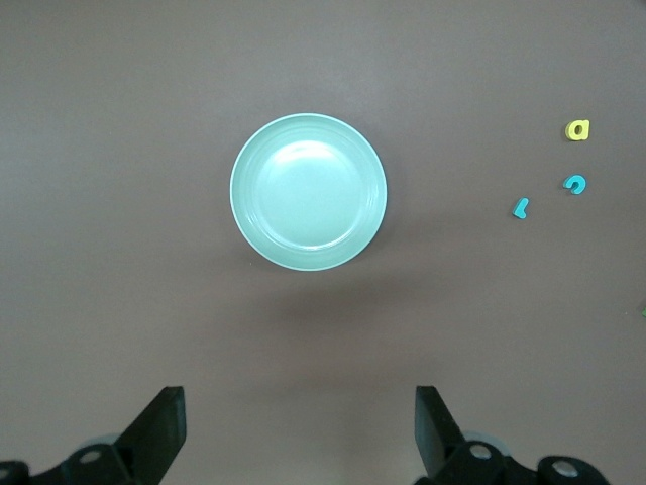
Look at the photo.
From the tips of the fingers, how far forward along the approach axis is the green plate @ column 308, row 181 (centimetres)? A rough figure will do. 35 centimetres
